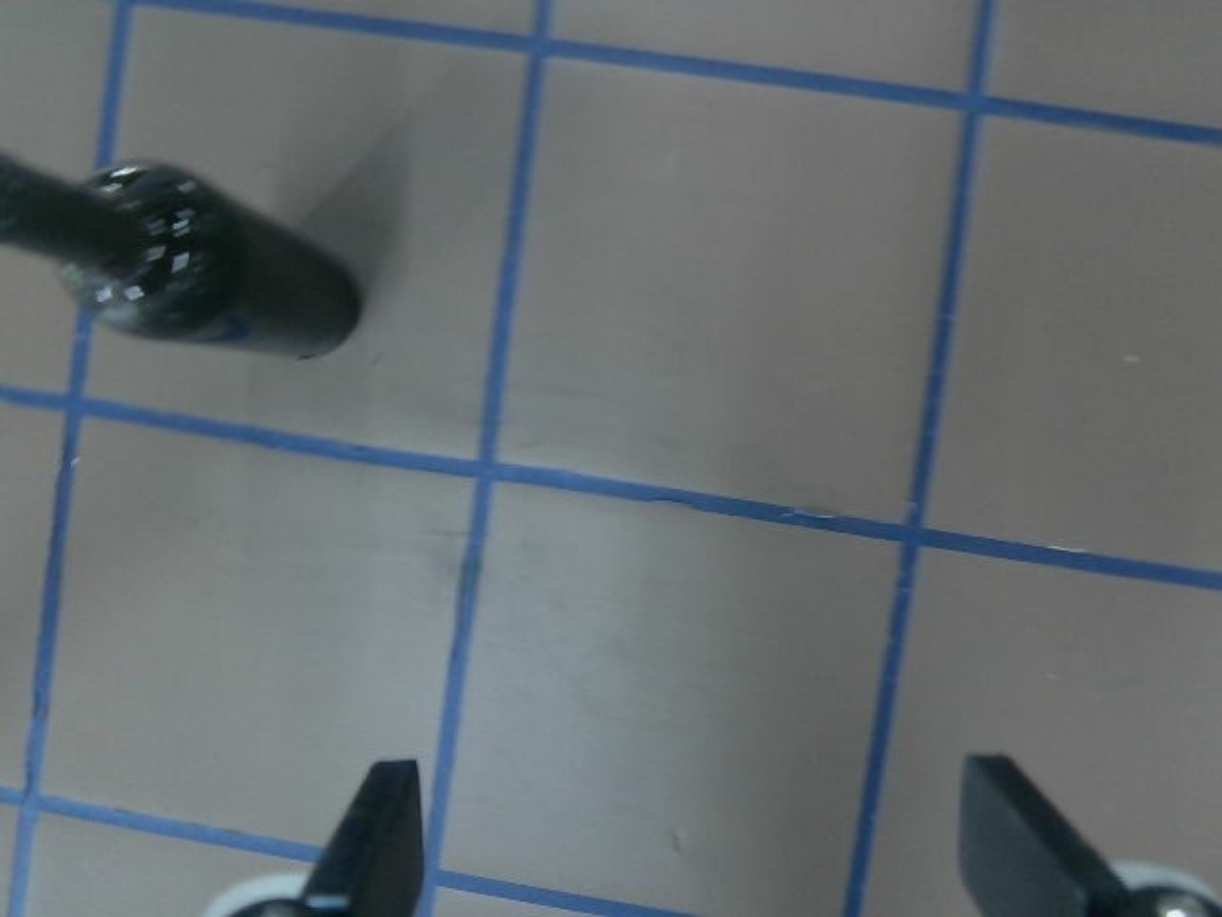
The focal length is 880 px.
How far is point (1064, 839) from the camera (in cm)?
11.7
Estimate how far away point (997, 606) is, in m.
0.49
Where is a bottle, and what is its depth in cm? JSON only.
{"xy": [167, 262], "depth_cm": 33.4}
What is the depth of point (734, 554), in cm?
49.3
